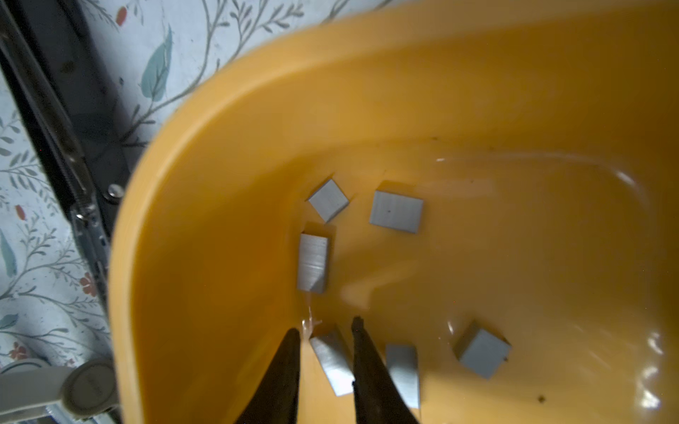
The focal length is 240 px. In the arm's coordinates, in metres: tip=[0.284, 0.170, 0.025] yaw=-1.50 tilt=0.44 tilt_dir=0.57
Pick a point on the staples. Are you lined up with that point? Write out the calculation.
Staples: at (332, 363)
Spot straight below the gripper: (329, 327)
Offset right in the picture ~ 0.001 m
Offset up in the picture ~ -0.014 m
Picture right, in the arm's axes = (cos(yaw), sin(yaw)) = (cos(-1.50), sin(-1.50)) = (0.071, -0.997)
Picture up, in the arm's axes = (-sin(yaw), cos(yaw)) = (0.997, 0.071)
Move = offset right * picture right + offset up * picture up = 0.001 * (0.071, -0.997) + (-0.014) * (0.997, 0.071) = (-0.014, -0.002) m
New position = tip + move = (0.284, 0.170) + (-0.014, -0.002) = (0.270, 0.168) m
Length of the move = sqrt((-0.014)**2 + (-0.002)**2) = 0.014 m
Lined up (within 0.02 m)? 0.014 < 0.02, so yes
